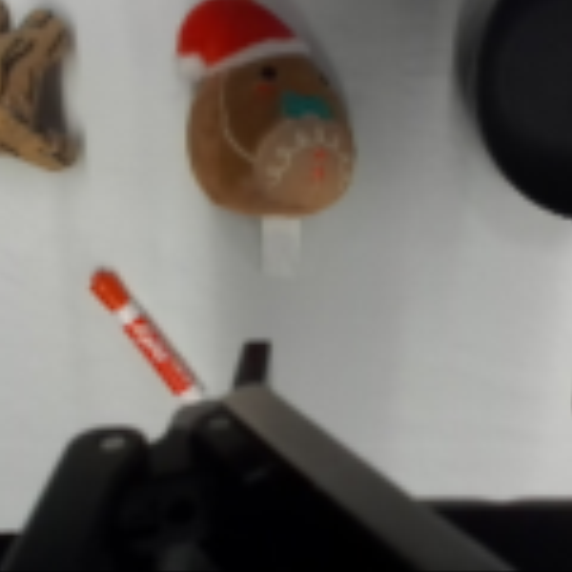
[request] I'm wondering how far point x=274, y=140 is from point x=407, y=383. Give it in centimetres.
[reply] 24.4
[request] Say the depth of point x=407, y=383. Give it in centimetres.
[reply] 46.9
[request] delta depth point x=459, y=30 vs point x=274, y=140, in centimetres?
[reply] 5.7
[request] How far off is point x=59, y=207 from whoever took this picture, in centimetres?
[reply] 41.3
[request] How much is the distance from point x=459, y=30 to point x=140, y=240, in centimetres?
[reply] 26.4
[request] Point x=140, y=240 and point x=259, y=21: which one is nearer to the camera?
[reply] point x=259, y=21
